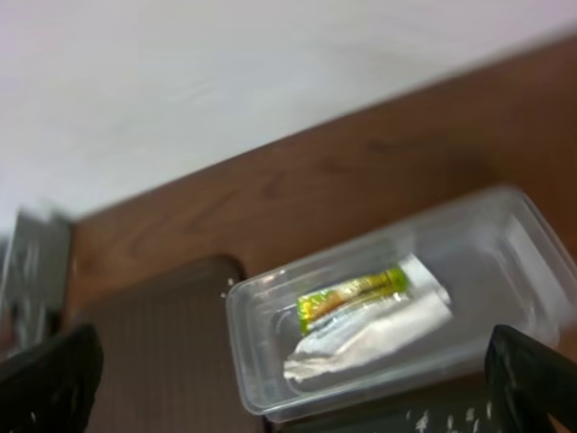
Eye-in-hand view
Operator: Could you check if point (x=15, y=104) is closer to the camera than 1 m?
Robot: Yes
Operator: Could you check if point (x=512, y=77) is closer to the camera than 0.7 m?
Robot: Yes
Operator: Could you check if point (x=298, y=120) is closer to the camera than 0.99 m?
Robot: Yes
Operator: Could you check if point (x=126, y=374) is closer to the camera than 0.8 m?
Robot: Yes
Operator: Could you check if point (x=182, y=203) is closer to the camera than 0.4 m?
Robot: No
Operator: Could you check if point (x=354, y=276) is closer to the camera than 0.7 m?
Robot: Yes
